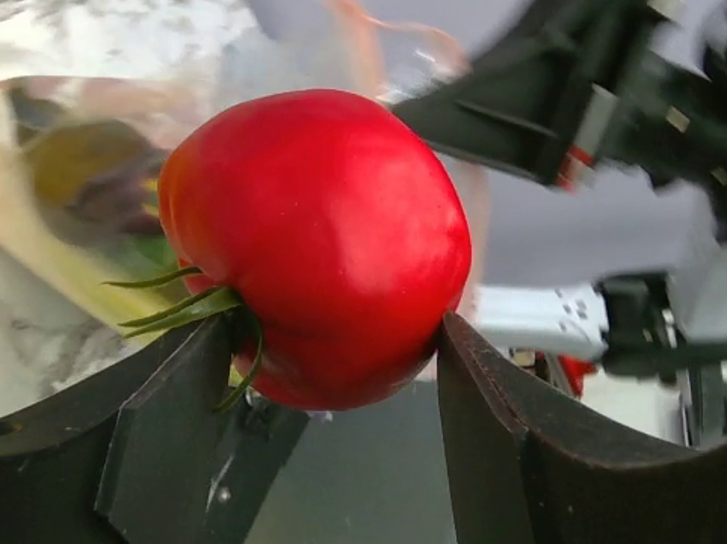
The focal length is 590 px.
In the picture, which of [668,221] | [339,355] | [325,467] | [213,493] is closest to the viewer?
[339,355]

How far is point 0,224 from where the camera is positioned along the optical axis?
0.36 meters

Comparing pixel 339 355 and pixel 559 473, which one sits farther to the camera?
pixel 339 355

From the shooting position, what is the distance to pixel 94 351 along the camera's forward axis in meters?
0.45

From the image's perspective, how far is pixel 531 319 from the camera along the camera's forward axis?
0.56 metres

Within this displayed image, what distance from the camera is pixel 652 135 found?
297 millimetres

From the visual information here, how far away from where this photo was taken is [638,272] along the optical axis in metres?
0.58

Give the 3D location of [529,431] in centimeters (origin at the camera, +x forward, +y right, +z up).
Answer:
(7.5, 2.1, -2.0)

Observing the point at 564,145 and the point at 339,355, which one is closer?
the point at 339,355

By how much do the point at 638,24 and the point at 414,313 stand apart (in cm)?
21.3

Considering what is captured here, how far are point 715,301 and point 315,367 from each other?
17.90 inches

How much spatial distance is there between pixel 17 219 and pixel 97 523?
1.099 feet

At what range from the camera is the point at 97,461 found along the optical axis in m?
0.07

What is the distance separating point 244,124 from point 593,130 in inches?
7.71

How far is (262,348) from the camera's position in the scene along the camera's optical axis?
130mm

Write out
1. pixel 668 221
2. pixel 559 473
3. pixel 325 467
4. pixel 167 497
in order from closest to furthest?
1. pixel 559 473
2. pixel 167 497
3. pixel 325 467
4. pixel 668 221

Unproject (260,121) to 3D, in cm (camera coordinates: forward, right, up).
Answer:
(12.8, -2.2, 3.3)

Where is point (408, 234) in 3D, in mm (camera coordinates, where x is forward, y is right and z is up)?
(124, 9, 8)

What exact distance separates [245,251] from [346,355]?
0.03m

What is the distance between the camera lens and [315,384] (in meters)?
0.13

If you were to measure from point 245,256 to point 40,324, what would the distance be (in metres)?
0.37

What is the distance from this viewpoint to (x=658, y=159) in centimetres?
31.2
